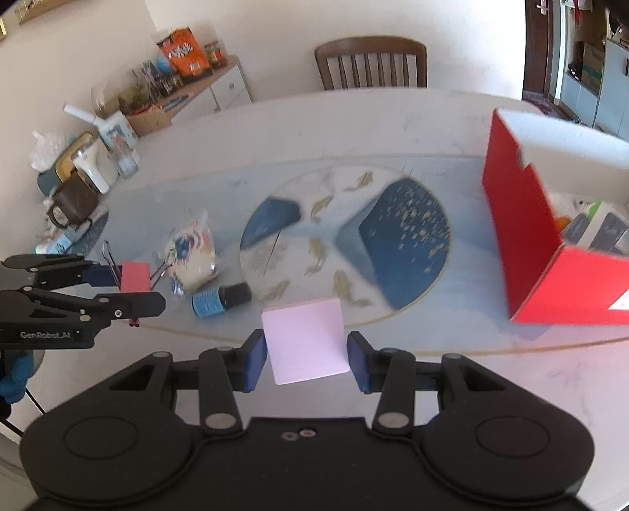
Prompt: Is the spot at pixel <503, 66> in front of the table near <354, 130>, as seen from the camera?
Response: no

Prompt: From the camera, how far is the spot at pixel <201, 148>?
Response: 56 cm, roughly.

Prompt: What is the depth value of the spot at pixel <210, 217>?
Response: It's 40 cm away.

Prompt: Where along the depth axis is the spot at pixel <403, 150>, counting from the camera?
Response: About 40 cm.

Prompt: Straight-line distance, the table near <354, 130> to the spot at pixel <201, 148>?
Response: Approximately 32 cm.

